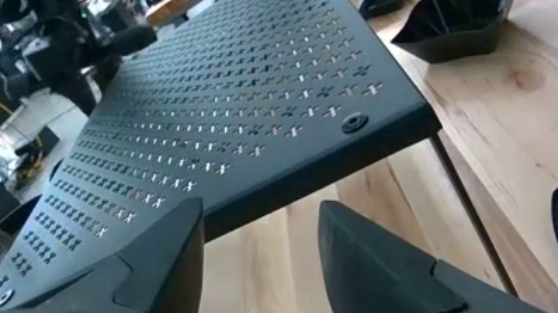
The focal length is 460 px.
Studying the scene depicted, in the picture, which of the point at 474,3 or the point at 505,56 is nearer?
the point at 505,56

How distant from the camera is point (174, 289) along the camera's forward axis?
70 mm

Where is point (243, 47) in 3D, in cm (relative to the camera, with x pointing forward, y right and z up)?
(28.7, -2.3, 7.0)

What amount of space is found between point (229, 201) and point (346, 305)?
0.085m

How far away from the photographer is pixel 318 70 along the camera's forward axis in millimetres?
211

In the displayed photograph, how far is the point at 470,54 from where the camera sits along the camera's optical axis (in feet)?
1.312

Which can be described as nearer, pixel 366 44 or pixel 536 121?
pixel 366 44

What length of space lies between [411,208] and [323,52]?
0.142 meters

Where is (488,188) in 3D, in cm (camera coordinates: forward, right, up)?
(29.7, 12.8, -2.0)

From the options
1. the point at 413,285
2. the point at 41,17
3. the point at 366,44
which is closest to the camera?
the point at 413,285

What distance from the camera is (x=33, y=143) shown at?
15.599ft

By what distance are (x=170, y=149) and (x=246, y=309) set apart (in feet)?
0.484

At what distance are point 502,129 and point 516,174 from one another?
4.5 centimetres

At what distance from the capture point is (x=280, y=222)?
0.373 m

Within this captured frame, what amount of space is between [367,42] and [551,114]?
176mm

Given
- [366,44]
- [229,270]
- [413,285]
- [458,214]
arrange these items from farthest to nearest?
[229,270] → [458,214] → [366,44] → [413,285]

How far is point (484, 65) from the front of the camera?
38.9 centimetres

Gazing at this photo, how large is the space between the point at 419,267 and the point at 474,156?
270 mm

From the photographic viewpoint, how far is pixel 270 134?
19.2 cm

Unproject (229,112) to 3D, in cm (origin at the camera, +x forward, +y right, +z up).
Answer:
(22.5, -2.5, 2.2)

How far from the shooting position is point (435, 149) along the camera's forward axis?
0.345 meters

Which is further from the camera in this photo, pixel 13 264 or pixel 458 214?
pixel 458 214

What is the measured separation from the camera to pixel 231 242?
387mm
